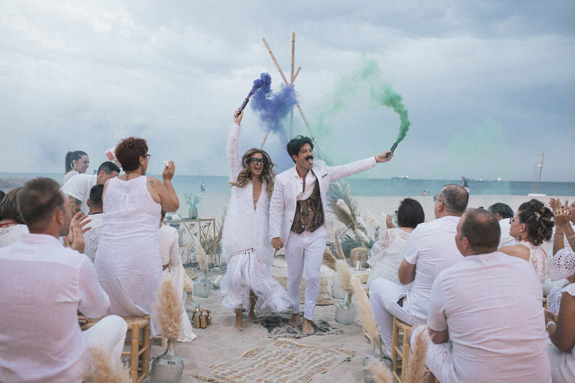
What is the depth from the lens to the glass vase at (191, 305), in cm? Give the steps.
Edges: (189, 291), (191, 319)
Actual span across the view ~ 33.9 cm
Span in the image = sqrt((191 - 189)**2 + (319 - 291)**2) = 28 px
Focal length ~ 400 px
Depth = focal length * actual span / span in the image = 400 * 33.9 / 28 = 484.3 cm
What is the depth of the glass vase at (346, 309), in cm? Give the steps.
Edges: (347, 293), (347, 324)
Actual span across the view ~ 36.8 cm
Span in the image = 324 - 293 = 31 px
Depth = focal length * actual span / span in the image = 400 * 36.8 / 31 = 474.8 cm
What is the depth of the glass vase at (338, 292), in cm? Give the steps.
Edges: (335, 282), (335, 298)
Actual span across the view ~ 21.1 cm
Span in the image = 298 - 282 = 16 px
Depth = focal length * actual span / span in the image = 400 * 21.1 / 16 = 527.5 cm
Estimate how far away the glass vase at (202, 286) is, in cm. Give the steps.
Edges: (203, 271), (203, 298)
Actual span across the view ~ 37.1 cm
Span in the image = 298 - 271 = 27 px
Depth = focal length * actual span / span in the image = 400 * 37.1 / 27 = 549.6 cm
